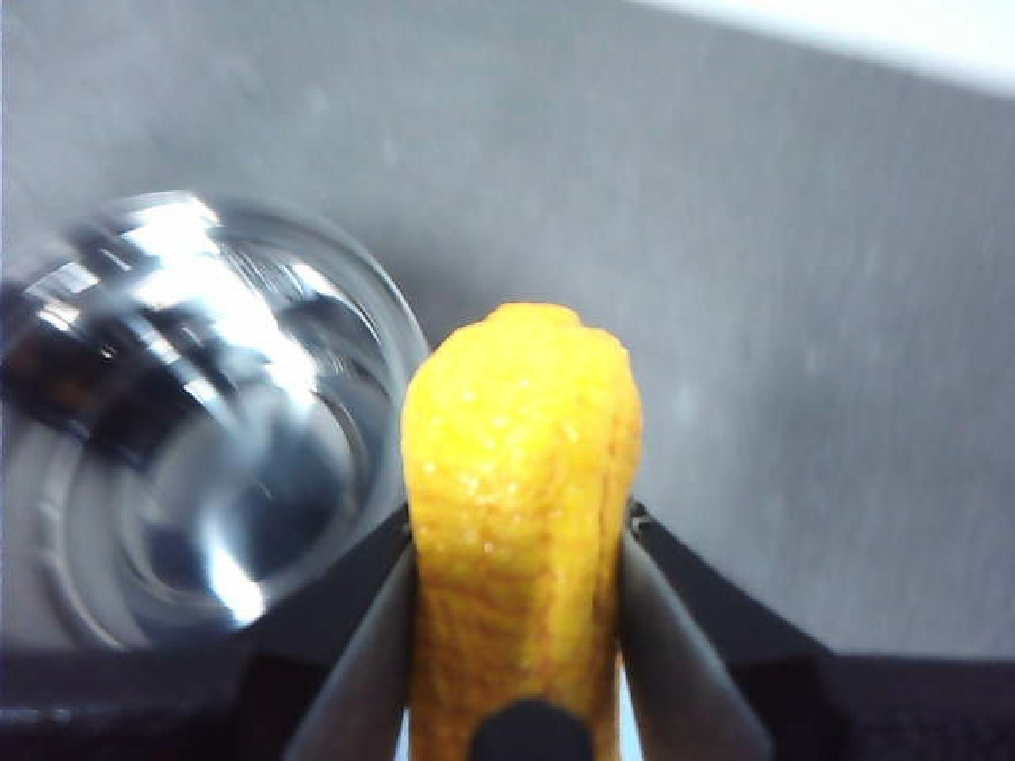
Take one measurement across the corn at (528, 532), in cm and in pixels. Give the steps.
Actual size: about 3.1 cm
Opposite edges: (414, 532), (620, 532)
Size in pixels = 620 - 414 = 206 px
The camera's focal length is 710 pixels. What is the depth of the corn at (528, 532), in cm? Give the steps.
Depth = focal length * actual size / size in pixels = 710 * 3.1 / 206 = 10.7 cm
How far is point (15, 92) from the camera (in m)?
0.58
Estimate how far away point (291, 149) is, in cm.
53.6
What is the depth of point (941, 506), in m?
0.41
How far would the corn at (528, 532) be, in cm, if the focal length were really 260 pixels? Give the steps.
Depth = focal length * actual size / size in pixels = 260 * 3.1 / 206 = 3.9 cm
